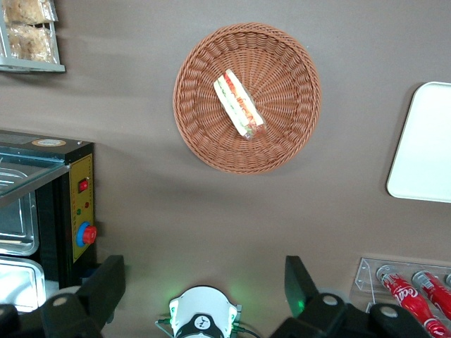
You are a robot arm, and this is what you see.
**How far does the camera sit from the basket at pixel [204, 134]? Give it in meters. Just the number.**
0.602

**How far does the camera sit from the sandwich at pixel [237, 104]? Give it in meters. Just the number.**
0.507

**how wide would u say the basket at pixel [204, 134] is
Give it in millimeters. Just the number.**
293

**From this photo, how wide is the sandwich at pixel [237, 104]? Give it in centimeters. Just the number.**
5.1

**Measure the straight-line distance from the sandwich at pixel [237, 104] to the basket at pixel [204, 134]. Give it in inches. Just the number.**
5.0

